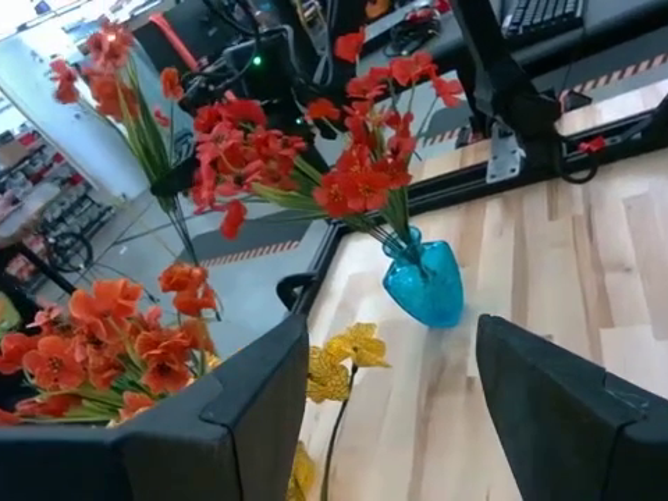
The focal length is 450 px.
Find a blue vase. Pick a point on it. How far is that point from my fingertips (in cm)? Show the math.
Where the fingertips would meet: at (395, 333), depth ≈ 11.0 cm
Blue vase: at (422, 279), depth ≈ 50.3 cm
Ahead = object depth - fingertip depth = 50.3 - 11.0 = 39.3 cm
Right of the fingertips ≈ 6.7 cm
Down from the fingertips ≈ 0.8 cm
Straight-line distance = √(ahead² + right² + down²) = √(39.3² + 6.7² + 0.8²) = 39.9 cm
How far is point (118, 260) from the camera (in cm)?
464.7
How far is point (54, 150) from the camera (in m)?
5.003
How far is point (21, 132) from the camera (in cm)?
479.0
